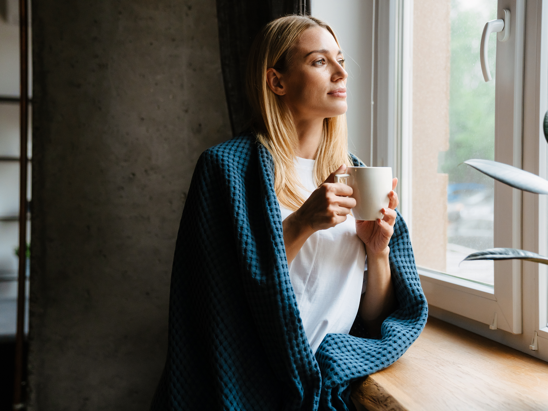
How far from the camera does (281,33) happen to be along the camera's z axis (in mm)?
1086

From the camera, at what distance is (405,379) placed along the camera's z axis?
2.57 ft

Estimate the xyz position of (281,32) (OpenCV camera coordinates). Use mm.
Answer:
(20, -454, 1086)

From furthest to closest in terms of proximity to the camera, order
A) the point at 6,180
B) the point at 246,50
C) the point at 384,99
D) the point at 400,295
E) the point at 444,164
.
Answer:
1. the point at 6,180
2. the point at 246,50
3. the point at 384,99
4. the point at 444,164
5. the point at 400,295

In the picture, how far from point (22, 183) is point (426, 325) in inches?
64.4

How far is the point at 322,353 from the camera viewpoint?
858mm

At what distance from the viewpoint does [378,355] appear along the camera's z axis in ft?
2.73

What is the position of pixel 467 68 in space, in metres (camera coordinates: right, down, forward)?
(0.51, -0.36, 1.08)

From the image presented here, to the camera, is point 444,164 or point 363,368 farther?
point 444,164

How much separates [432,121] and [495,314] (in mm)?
583

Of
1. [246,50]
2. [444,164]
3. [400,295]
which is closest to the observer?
[400,295]

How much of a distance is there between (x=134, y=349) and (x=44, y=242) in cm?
59

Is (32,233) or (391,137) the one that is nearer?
(391,137)

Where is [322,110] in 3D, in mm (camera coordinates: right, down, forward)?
(121, -238, 1029)

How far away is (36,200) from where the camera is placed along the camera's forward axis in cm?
176

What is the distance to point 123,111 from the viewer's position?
1798 mm

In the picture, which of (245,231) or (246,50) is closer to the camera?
(245,231)

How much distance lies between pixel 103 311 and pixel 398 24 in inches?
63.5

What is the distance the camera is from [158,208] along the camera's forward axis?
185 centimetres

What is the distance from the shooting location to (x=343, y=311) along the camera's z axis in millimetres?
979

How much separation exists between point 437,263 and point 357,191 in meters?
0.56

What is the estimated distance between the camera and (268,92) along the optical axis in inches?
43.3

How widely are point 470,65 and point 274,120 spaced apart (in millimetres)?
531
